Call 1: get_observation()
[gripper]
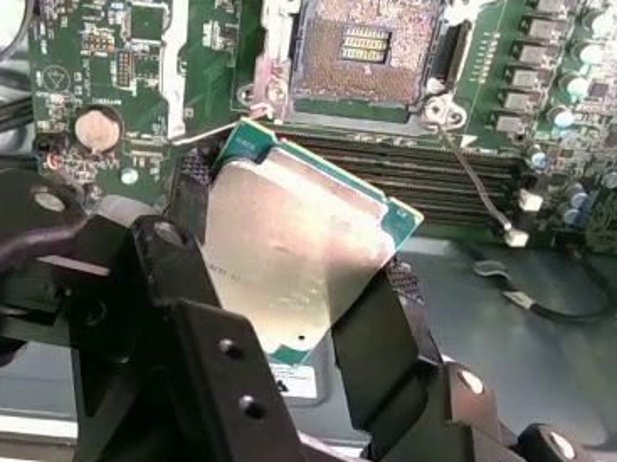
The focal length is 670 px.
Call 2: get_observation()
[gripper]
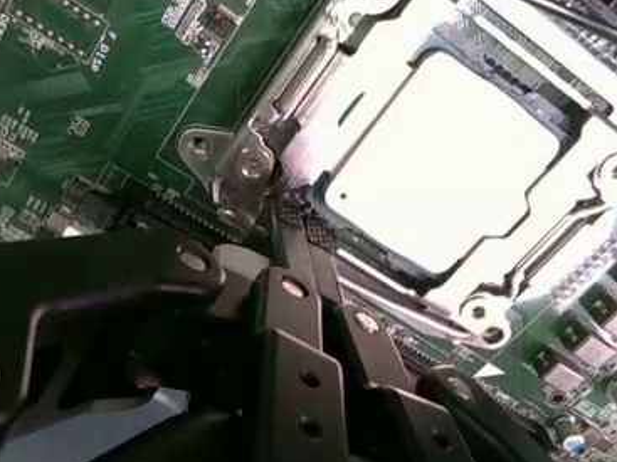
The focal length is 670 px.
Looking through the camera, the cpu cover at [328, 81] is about 5.7 inches away.
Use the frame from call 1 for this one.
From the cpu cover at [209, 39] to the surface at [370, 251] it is 6.6 inches.
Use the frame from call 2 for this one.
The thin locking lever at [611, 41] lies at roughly 5.9 inches from the camera.
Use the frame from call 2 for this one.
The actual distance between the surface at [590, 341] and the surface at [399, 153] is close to 3.0 inches.
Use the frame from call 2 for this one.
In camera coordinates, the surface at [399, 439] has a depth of 3.7 inches.
